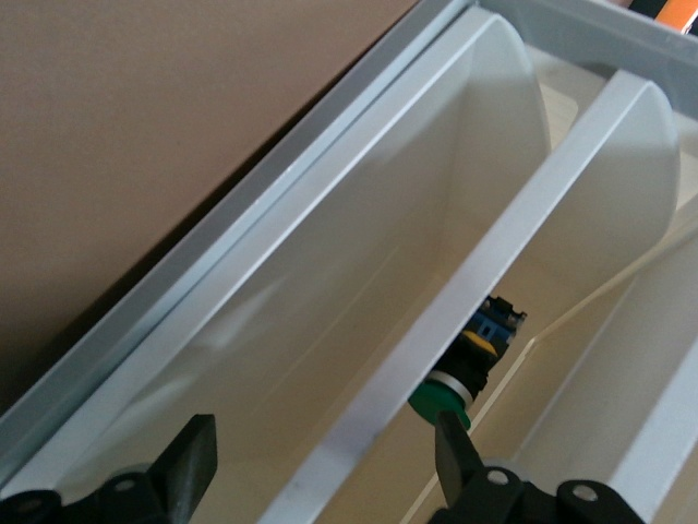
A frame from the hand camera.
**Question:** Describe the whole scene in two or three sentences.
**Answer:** A pale drawer or bin with a grey rim is split into long sections by white dividers with rounded ends. A push button with a green cap and a black body lies in one of the sections, and a plain brown surface is beyond the rim. Two black gripper fingers reach in from the bottom edge.

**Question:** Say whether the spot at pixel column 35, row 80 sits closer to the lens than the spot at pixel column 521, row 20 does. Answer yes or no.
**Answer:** Yes.

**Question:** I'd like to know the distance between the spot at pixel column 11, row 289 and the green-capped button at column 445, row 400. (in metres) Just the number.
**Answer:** 0.187

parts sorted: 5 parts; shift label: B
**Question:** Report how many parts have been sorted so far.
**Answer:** 5 parts

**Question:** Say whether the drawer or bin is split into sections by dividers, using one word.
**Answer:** Yes

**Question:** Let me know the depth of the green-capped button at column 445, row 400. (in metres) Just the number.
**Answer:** 0.220

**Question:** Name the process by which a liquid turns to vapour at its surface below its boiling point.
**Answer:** Evaporation

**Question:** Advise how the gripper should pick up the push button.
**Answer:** Grip its body gently, clear of the dividers.

